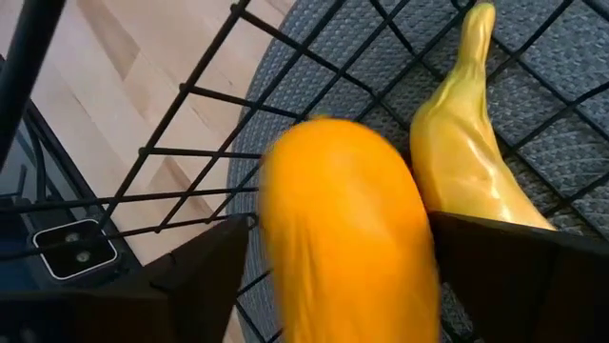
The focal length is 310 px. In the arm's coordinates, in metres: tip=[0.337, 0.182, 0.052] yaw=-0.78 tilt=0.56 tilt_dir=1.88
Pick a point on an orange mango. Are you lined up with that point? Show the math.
Orange mango: at (333, 181)
Where the gripper would land: (340, 223)
Gap right in the image ≈ 0.005 m, ignoring height (the point only appears left of the landing spot because of the viewpoint)
Gap up in the image ≈ 0.018 m
Image right, in the arm's axes = (cos(yaw), sin(yaw)) = (cos(-0.78), sin(-0.78)) = (0.711, -0.703)
Image up, in the arm's axes = (-sin(yaw), cos(yaw)) = (0.703, 0.711)
Move = gap right × image right + gap up × image up = 0.005 × (0.711, -0.703) + 0.018 × (0.703, 0.711) = (0.016, 0.009) m
Target = tip + move = (0.337, 0.182) + (0.016, 0.009) = (0.353, 0.191) m
Length of the move = √(0.016² + 0.009²) = 0.018 m
Lined up (within 0.02 m)? 0.018 < 0.02, so yes
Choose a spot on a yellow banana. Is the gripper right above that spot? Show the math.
Yellow banana: at (471, 152)
Where the gripper would land: (340, 223)
Gap right in the image ≈ 0.040 m
Gap up in the image ≈ 0.025 m
Image right, in the arm's axes = (cos(yaw), sin(yaw)) = (cos(-0.78), sin(-0.78)) = (0.711, -0.703)
Image up, in the arm's axes = (-sin(yaw), cos(yaw)) = (0.703, 0.711)
Move = gap right × image right + gap up × image up = 0.040 × (0.711, -0.703) + 0.025 × (0.703, 0.711) = (0.046, -0.010) m
Target = tip + move = (0.337, 0.182) + (0.046, -0.010) = (0.383, 0.172) m
Length of the move = √(0.046² + (-0.010)²) = 0.047 m
Lined up (within 0.02 m)? 0.047 ≥ 0.02, so no
